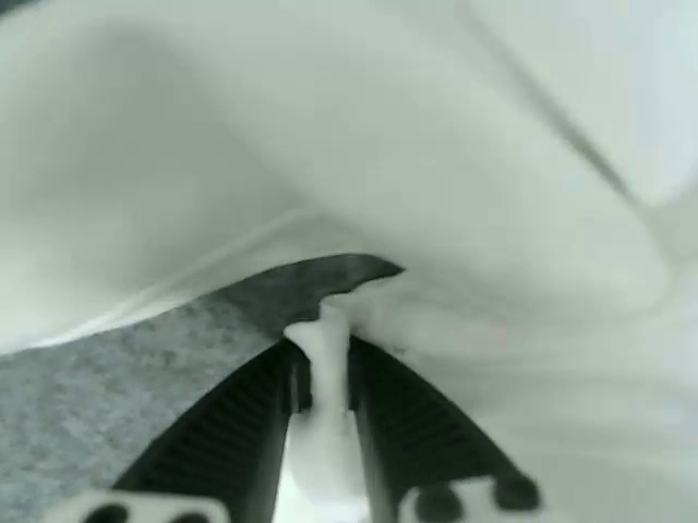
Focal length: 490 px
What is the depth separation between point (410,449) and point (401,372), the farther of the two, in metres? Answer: The gap is 0.030 meters.
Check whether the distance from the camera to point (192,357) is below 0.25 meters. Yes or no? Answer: Yes
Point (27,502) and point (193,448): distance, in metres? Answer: Around 0.080 meters.
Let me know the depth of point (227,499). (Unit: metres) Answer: It's roughly 0.099 meters from the lens.
